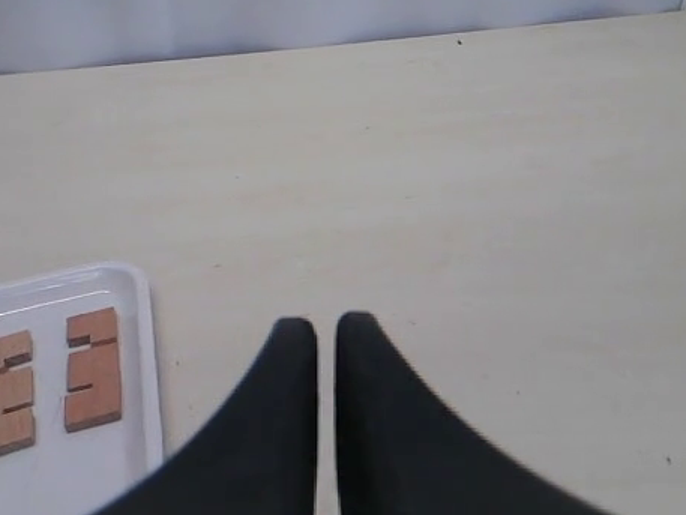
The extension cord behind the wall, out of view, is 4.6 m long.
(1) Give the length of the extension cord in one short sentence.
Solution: The extension cord is 4.6 m long.
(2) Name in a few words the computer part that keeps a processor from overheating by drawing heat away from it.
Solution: A heat sink
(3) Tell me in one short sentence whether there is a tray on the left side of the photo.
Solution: Yes, there is a tray on the left side.
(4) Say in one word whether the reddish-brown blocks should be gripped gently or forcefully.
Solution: Gently
(5) The spot at (95,370) or the spot at pixel (279,93), which one's closer?
Solution: spot at (95,370)
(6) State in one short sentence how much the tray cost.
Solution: I can't tell the tray's price from the photo.
(7) Need depth of the tray at (140,364) from the camera. Use cm. No need to be exact. Digits only.
Solution: 37
